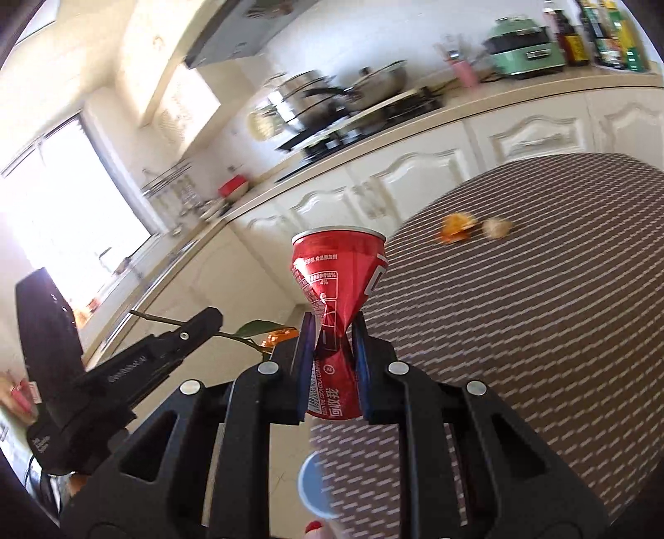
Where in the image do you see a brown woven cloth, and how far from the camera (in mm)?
(540, 311), 163 mm

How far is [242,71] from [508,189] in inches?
64.02

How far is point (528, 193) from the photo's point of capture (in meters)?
0.28

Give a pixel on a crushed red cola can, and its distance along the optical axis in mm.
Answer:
(338, 282), 112 mm

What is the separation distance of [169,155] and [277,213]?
1.22m

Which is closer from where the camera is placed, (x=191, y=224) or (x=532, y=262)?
(x=532, y=262)

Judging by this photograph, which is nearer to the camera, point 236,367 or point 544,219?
point 544,219

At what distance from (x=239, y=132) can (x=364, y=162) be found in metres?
1.23

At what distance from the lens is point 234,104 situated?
1.27 m

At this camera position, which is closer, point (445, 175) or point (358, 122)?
point (445, 175)

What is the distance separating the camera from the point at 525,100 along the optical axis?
1.397 feet

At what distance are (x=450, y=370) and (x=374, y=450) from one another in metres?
0.09

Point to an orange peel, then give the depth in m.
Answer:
(455, 227), 0.294 m

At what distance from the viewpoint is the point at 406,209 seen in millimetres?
838

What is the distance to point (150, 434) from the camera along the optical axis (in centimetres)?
4.3

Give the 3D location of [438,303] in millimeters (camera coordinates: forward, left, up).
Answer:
(244, -107, -50)

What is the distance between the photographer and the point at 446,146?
2.066 ft

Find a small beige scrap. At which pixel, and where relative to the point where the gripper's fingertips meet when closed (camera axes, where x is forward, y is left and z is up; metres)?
(498, 228), offset (0.123, -0.190, 0.067)

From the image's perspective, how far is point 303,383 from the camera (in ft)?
0.25

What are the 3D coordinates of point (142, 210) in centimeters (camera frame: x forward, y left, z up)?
(145.4, 137.4, 31.9)

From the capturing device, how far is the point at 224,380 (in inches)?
44.55
